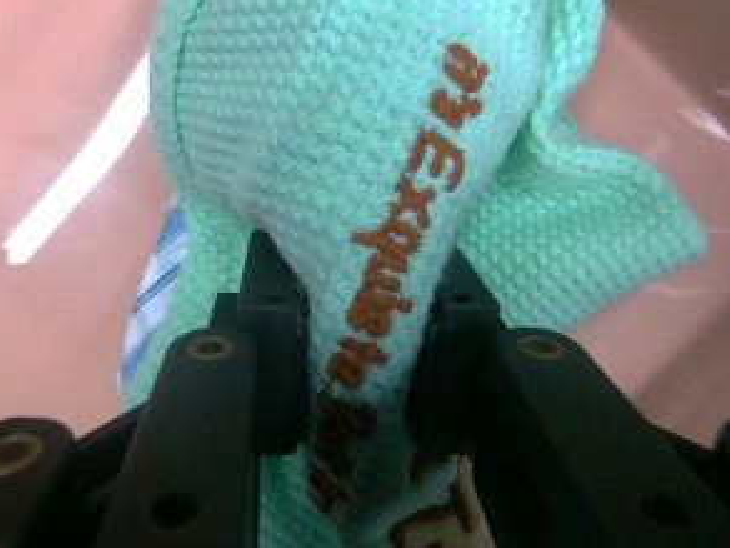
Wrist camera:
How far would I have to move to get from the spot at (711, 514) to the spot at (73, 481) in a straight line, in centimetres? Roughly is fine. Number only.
6

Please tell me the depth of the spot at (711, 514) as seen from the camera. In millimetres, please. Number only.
53

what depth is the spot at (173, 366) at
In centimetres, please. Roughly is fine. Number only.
7

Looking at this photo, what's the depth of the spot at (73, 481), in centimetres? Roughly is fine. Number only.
6

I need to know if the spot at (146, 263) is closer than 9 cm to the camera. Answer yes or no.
no

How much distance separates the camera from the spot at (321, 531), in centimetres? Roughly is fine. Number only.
9

